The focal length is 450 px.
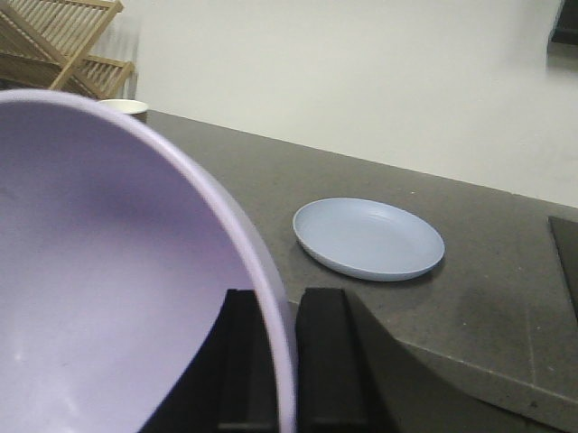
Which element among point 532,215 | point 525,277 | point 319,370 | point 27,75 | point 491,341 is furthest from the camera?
point 27,75

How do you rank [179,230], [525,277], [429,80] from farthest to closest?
[429,80]
[525,277]
[179,230]

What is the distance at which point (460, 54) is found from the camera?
914 mm

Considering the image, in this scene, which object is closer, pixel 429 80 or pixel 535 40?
pixel 535 40

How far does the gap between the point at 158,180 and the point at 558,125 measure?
0.952 metres

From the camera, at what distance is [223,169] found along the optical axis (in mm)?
908

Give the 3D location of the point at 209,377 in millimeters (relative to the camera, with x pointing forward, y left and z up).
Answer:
(81, 14, -32)

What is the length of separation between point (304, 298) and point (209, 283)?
0.044m

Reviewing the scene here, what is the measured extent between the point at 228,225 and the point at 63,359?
109 millimetres

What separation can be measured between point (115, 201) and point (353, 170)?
2.832 ft

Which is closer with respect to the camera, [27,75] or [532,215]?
[532,215]

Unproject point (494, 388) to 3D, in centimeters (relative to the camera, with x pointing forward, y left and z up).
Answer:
(46.3, -21.0, -19.1)

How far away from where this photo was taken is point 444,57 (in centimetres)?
92.6

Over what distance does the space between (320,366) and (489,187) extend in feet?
3.234

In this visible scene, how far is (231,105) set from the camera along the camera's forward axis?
1160mm

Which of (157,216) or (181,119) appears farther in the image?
(181,119)

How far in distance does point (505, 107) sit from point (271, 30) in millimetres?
541

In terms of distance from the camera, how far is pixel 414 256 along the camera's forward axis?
25.26 inches

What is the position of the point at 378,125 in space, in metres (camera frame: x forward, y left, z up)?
(1.026, -0.205, 0.174)

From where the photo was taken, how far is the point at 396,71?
0.972 m

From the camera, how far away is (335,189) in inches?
34.30

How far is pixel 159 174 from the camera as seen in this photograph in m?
0.130

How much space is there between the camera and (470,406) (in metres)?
0.070
